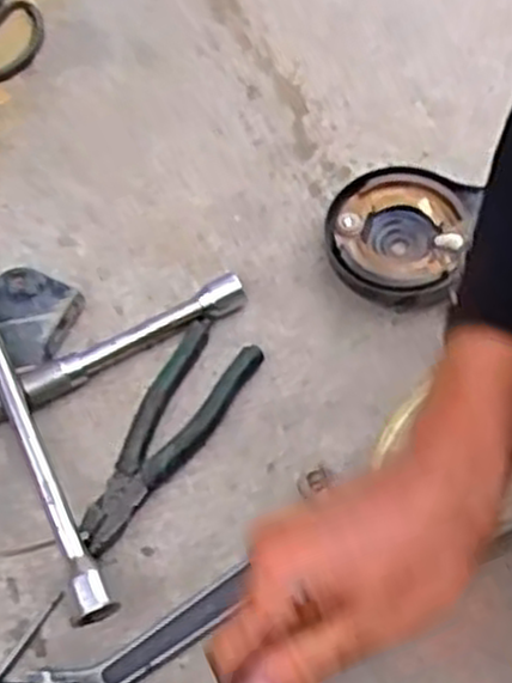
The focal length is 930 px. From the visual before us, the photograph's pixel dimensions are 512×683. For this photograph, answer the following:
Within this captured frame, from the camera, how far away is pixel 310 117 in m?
0.749

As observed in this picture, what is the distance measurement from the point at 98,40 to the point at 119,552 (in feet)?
1.405

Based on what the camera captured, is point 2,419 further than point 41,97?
No

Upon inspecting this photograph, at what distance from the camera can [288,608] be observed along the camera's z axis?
349 mm

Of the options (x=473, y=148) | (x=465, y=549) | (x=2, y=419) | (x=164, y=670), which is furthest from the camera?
(x=473, y=148)

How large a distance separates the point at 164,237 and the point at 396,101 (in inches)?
8.60

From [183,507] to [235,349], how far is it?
119mm

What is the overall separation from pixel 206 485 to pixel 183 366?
8.6cm

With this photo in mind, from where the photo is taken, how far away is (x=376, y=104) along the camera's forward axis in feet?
2.458

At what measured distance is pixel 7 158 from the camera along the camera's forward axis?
2.403ft

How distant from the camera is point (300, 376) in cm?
65.8

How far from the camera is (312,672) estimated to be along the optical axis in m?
0.351

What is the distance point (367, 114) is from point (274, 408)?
0.257 meters

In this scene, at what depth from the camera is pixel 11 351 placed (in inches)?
26.43

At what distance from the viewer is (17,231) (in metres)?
0.713

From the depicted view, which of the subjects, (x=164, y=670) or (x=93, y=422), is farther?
(x=93, y=422)

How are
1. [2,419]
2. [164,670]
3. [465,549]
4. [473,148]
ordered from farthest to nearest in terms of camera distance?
[473,148] > [2,419] > [164,670] > [465,549]

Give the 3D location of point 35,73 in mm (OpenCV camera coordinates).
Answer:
(-180, -217, 771)

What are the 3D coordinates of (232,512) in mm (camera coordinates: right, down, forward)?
(-16, 117, 626)

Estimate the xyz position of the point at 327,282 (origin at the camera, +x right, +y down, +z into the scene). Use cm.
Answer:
(5.2, -4.2, 68.5)

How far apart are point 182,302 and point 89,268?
7.5 centimetres

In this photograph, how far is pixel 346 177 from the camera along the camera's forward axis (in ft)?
2.376

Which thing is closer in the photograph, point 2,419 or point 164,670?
point 164,670
